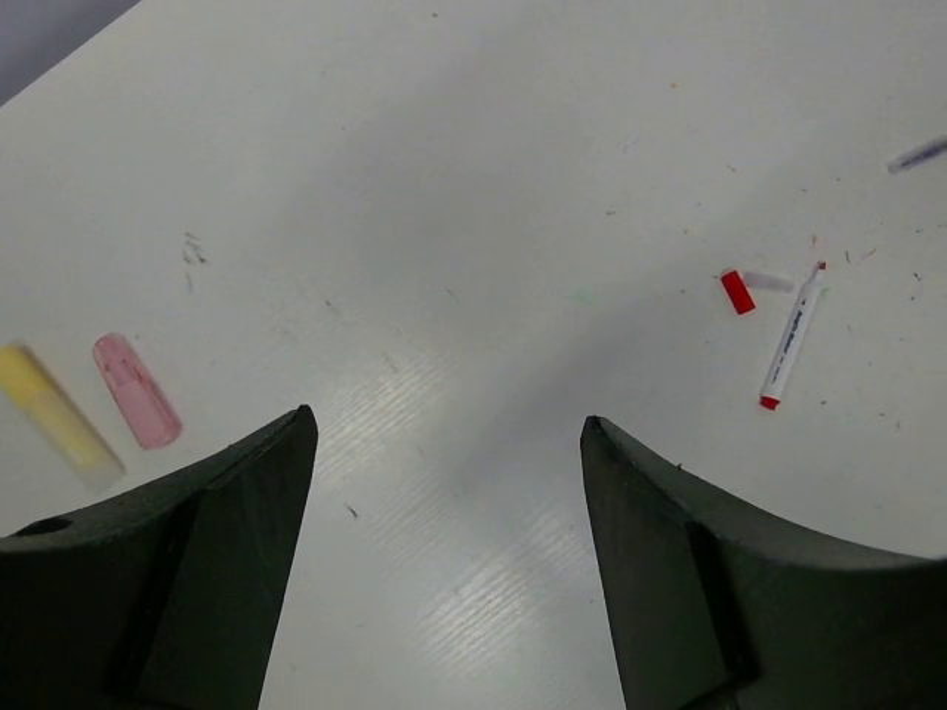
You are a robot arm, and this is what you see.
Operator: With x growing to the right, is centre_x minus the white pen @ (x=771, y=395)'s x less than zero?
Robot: yes
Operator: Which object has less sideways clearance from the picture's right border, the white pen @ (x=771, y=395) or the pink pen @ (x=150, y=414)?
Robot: the white pen
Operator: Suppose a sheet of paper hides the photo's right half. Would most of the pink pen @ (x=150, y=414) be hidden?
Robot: no
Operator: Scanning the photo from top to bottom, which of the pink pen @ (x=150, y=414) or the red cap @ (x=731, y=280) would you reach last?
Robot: the pink pen
